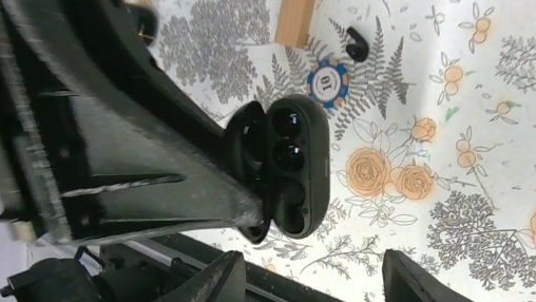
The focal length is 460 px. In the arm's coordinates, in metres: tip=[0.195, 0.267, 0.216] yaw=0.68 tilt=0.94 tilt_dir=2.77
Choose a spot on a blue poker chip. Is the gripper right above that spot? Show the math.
Blue poker chip: at (328, 78)
Where the gripper would land: (484, 206)
Offset right in the picture ≈ -0.126 m
Offset up in the picture ≈ 0.100 m
Picture right, in the arm's axes = (cos(yaw), sin(yaw)) = (cos(0.68), sin(0.68)) = (0.778, 0.629)
Picture up, in the arm's axes = (-sin(yaw), cos(yaw)) = (-0.629, 0.778)
Move = offset right × picture right + offset up × picture up = -0.126 × (0.778, 0.629) + 0.100 × (-0.629, 0.778) = (-0.161, -0.001) m
Goal = tip + move = (0.195, 0.267) + (-0.161, -0.001) = (0.034, 0.266) m
Length of the move = √((-0.161)² + (-0.001)²) = 0.161 m
Lined up (within 0.02 m)? 0.161 ≥ 0.02, so no
